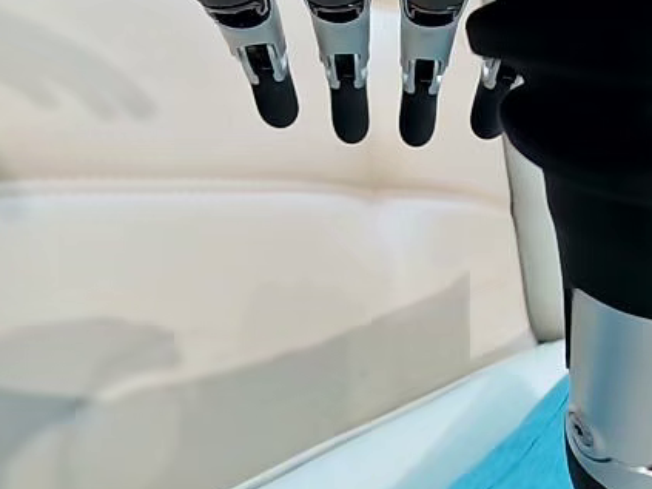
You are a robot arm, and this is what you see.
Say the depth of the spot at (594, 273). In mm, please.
58 mm
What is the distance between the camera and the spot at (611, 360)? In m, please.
0.062 m
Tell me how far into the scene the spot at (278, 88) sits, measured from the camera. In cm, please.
16.2 cm
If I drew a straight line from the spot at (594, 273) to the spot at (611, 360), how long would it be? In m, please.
0.013 m
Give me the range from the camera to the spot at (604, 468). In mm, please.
73 mm
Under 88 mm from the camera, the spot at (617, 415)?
yes
